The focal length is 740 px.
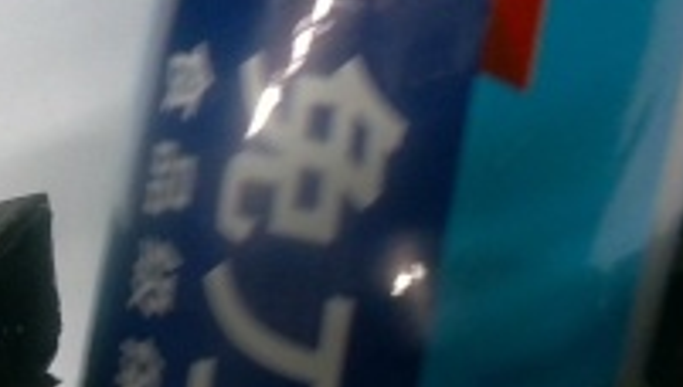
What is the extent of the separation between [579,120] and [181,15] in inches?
1.33

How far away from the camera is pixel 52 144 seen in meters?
0.14

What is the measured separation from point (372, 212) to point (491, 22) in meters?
0.02

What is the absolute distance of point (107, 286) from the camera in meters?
0.07

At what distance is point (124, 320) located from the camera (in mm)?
65

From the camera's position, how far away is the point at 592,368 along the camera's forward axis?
2.54 inches

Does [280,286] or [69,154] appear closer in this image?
[280,286]

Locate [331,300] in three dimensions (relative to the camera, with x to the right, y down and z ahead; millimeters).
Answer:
(-1, 8, 57)

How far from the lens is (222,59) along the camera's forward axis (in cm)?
6.1

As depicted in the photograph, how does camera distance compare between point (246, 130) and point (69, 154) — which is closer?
point (246, 130)

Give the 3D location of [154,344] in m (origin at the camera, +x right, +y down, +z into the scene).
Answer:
(-0.016, 0.013, 0.062)

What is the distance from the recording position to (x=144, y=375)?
0.205ft

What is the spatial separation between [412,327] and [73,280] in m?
0.10

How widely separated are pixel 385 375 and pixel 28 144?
106mm

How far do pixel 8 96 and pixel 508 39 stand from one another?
0.11 m

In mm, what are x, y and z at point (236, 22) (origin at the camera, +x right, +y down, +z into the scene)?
(-9, -14, 60)

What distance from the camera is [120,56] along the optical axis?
0.433 feet

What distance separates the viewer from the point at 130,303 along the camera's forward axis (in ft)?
0.21

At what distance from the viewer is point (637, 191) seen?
6.3 cm

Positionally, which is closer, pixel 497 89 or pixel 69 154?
pixel 497 89
